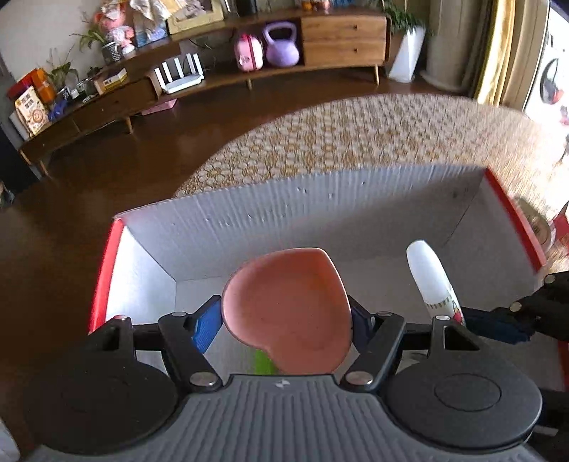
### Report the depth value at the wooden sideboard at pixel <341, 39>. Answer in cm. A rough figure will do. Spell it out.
one hundred fourteen centimetres

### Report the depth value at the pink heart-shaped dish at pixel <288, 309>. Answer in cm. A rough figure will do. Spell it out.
twelve centimetres

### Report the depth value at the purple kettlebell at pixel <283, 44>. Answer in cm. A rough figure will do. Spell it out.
one hundred fifteen centimetres

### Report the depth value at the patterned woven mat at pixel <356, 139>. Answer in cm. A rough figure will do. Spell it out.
thirty-five centimetres

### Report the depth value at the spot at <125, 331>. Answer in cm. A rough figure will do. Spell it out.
eight centimetres

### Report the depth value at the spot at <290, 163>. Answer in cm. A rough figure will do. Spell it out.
thirty-three centimetres

